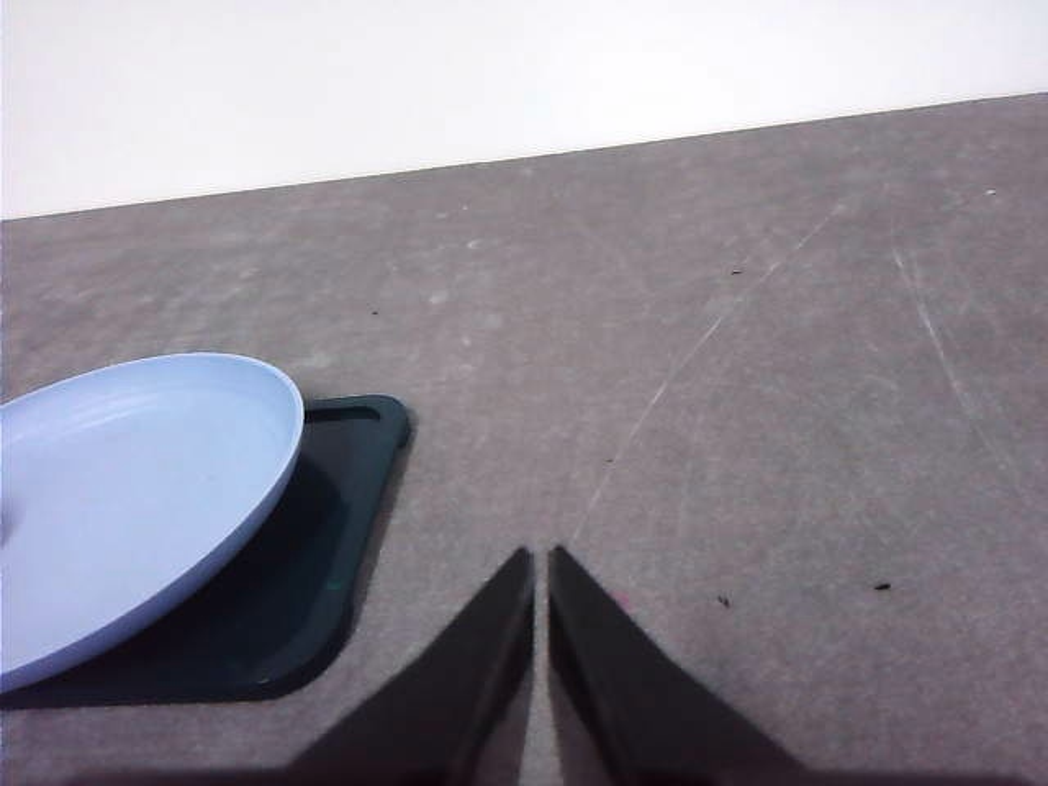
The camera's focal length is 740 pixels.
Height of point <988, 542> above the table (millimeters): 0
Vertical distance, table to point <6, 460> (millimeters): 16
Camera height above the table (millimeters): 208
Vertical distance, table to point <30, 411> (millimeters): 26
